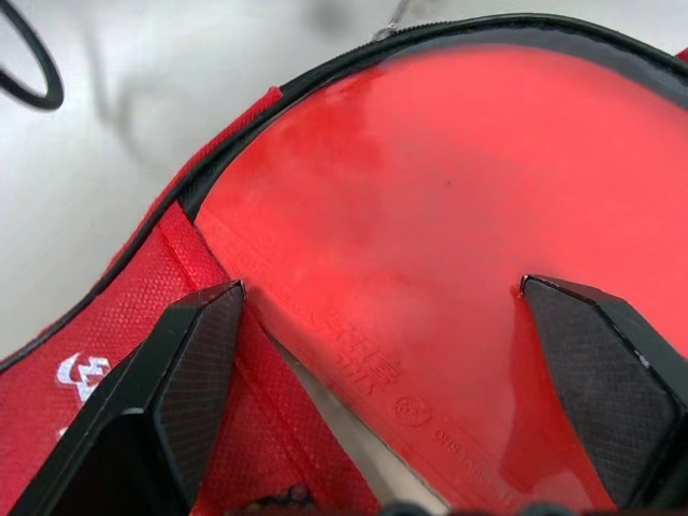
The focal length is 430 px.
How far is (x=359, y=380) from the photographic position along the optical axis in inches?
3.87

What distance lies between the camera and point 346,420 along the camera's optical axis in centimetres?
9.7

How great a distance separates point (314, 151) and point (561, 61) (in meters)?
0.082

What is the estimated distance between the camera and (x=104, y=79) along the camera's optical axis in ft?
0.561

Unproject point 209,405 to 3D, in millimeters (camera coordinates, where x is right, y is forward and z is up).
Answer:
(-24, 77, -28)

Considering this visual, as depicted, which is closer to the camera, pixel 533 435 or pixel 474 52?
pixel 533 435

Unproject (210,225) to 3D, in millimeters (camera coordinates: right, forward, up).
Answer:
(-34, 114, 8)

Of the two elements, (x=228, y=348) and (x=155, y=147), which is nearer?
(x=228, y=348)

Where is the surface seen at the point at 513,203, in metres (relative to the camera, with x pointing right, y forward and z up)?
(0.047, 0.114, 0.014)

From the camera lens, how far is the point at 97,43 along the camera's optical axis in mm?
180

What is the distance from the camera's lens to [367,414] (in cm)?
9.6

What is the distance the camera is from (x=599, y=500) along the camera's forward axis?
0.275 feet

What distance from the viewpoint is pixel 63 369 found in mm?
97

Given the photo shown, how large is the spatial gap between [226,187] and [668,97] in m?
0.132

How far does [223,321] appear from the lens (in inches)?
3.52

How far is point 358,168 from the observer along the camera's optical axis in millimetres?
120

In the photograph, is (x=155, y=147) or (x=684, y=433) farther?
(x=155, y=147)

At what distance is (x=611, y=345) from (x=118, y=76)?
190mm

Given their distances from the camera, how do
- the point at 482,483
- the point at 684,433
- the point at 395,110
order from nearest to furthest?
the point at 684,433 < the point at 482,483 < the point at 395,110

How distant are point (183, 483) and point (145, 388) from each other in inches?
0.68

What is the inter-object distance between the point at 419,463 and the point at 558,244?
6.5 centimetres

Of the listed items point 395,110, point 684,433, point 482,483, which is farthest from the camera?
point 395,110

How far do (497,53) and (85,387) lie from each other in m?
0.145
